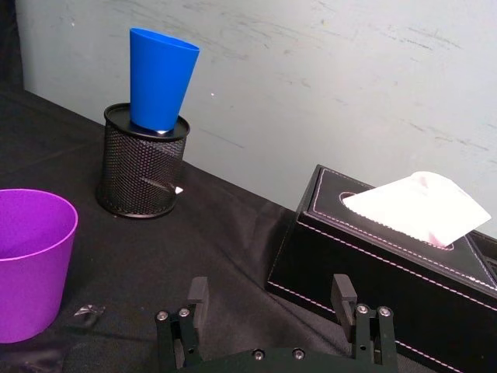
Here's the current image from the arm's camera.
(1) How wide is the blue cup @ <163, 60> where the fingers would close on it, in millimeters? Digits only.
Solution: 51
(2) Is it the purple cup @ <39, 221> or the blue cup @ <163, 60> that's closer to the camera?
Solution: purple cup
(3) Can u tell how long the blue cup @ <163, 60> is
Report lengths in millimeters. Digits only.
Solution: 94
